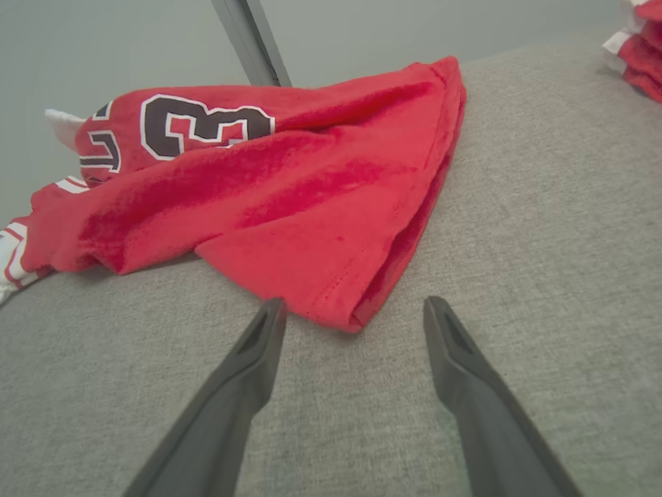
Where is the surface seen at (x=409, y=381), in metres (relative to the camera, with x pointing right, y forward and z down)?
(0.024, 0.103, 0.041)

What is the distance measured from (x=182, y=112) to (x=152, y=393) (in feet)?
0.541

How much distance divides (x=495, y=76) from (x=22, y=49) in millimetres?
704

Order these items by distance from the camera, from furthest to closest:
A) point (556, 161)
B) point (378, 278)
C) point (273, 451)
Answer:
1. point (556, 161)
2. point (378, 278)
3. point (273, 451)

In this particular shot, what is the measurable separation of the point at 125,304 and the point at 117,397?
0.181ft

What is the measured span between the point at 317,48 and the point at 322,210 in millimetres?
509

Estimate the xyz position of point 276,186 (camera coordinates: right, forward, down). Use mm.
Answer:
(-30, 191, -33)

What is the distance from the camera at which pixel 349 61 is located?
586 mm

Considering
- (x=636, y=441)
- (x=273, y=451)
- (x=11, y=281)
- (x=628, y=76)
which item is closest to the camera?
(x=636, y=441)

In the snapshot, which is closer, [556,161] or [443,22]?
[556,161]

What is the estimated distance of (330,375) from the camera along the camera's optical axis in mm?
112

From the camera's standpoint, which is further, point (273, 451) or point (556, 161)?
point (556, 161)

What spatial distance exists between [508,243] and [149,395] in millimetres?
150

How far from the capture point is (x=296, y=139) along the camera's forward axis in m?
0.216

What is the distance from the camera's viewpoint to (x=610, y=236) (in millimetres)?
117

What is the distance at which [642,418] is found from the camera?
0.257 feet

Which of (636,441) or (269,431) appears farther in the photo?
(269,431)

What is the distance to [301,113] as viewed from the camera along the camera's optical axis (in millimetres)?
227

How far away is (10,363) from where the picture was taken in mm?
173

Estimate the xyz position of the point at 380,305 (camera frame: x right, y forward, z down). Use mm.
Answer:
(18, 125, 21)

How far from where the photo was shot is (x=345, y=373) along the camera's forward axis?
0.365ft

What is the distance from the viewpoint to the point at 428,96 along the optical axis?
0.773 ft

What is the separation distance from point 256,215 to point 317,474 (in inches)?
4.82
